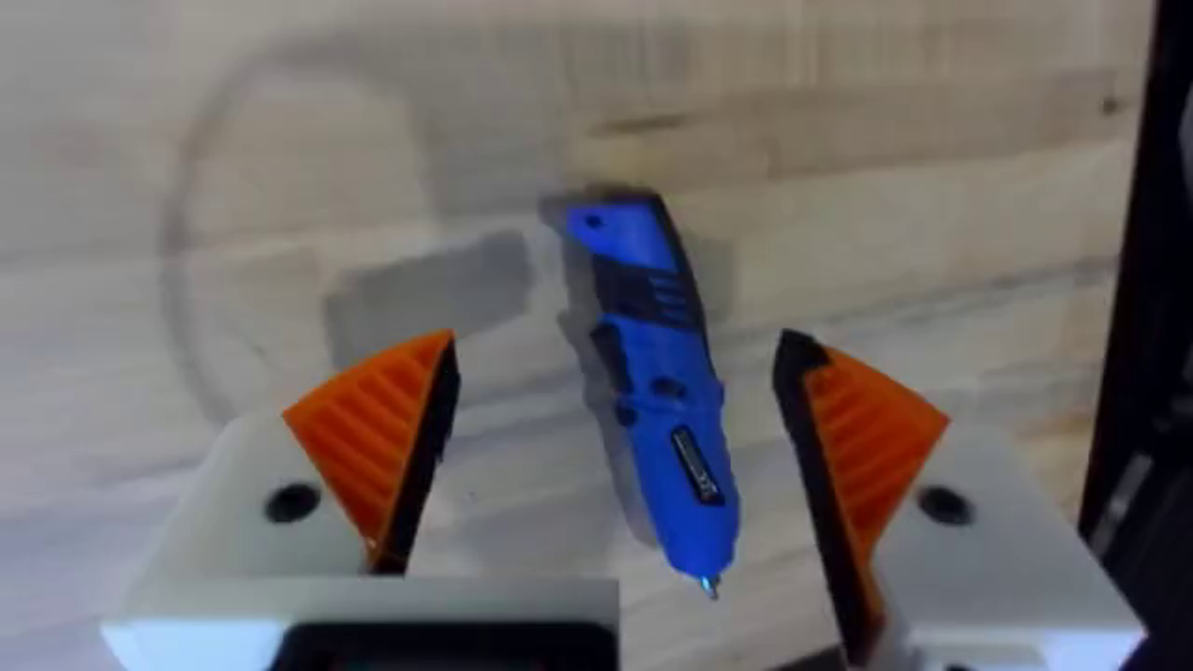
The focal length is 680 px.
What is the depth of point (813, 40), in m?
0.337
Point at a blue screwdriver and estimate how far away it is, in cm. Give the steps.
Location: (647, 334)
Edges: (616, 405), (716, 380)
Span in pixels = √((716 − 616)² + (405 − 380)²) = 103 px
True span ≈ 4.7 cm
Distance = focal length × true span / span in pixels = 680 × 4.7 / 103 = 31.0 cm
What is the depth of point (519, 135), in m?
0.294
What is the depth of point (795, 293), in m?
0.367
